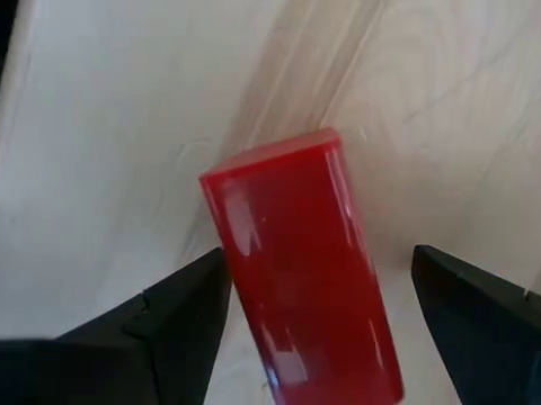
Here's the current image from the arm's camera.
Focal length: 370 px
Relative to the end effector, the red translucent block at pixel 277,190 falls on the left.
